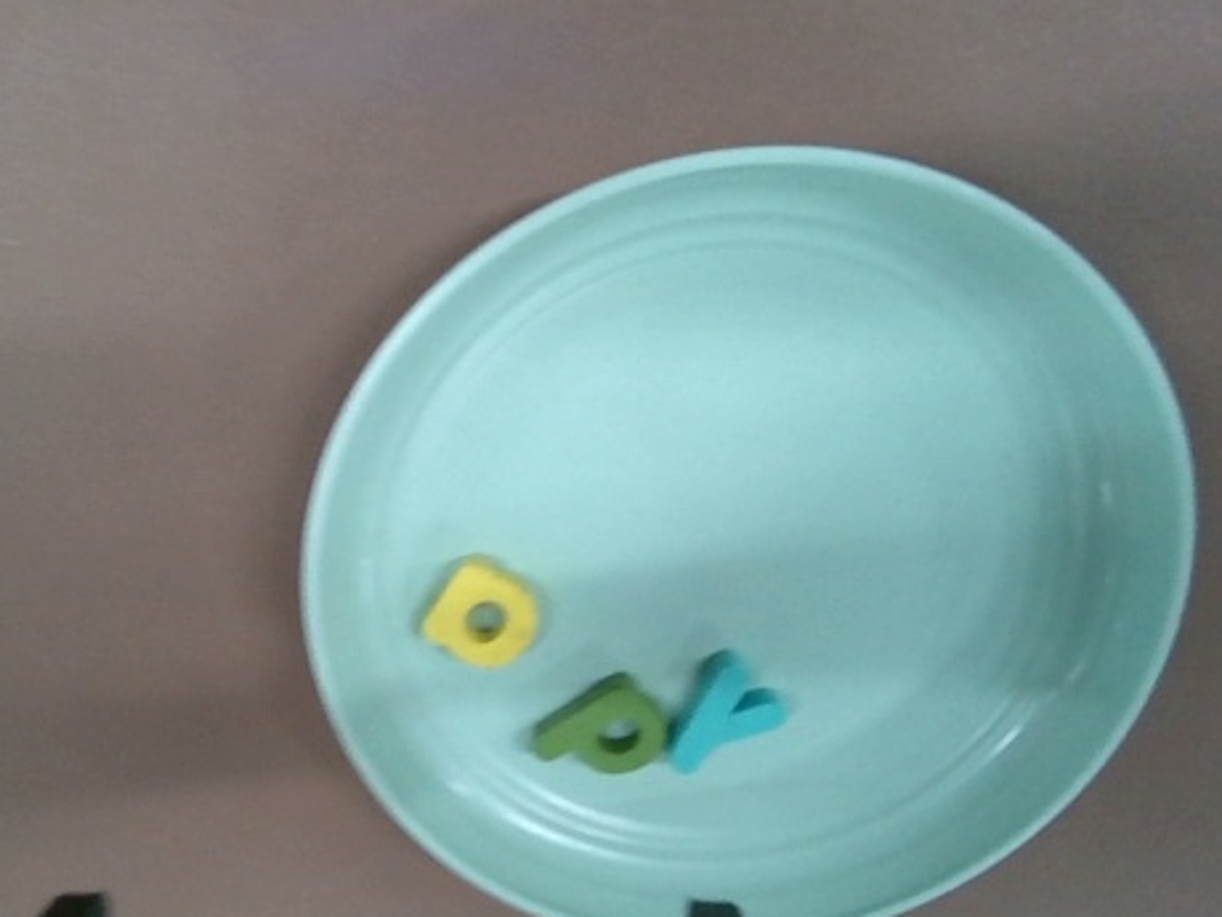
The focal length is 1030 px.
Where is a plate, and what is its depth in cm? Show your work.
Pixel: (800, 410)
Edge pixels: (305, 556), (1192, 535)
Apparent size = sqrt((1192 - 305)^2 + (556 - 535)^2) = 887 px
Real size ≈ 19.5 cm
Distance = focal length * real size / apparent size = 1030 * 19.5 / 887 = 22.6 cm
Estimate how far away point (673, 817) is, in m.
0.278
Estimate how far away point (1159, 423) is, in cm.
21.4
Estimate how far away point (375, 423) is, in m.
0.226
